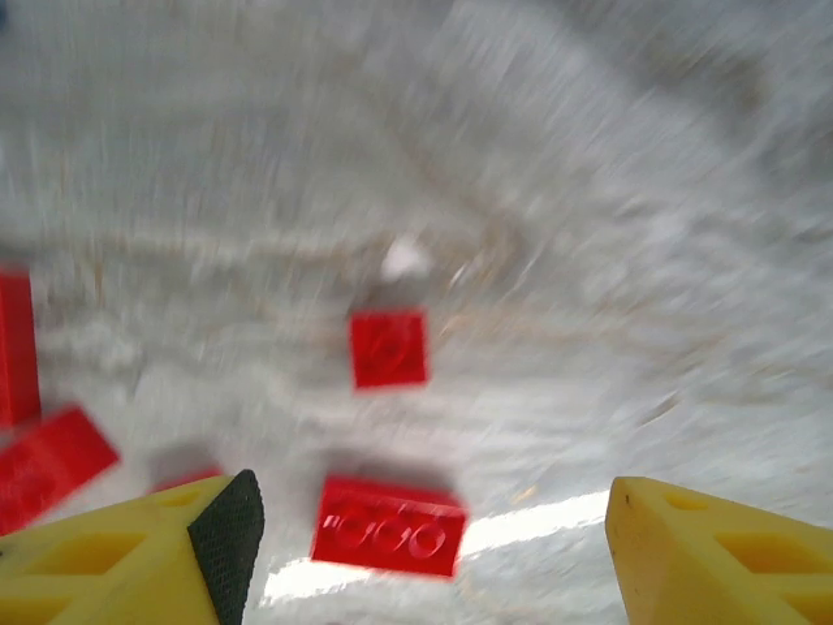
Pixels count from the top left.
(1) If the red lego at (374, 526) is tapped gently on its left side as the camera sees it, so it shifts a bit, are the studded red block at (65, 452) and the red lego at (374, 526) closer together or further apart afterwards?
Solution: further apart
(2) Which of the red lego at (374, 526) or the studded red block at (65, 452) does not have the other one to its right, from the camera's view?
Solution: the red lego
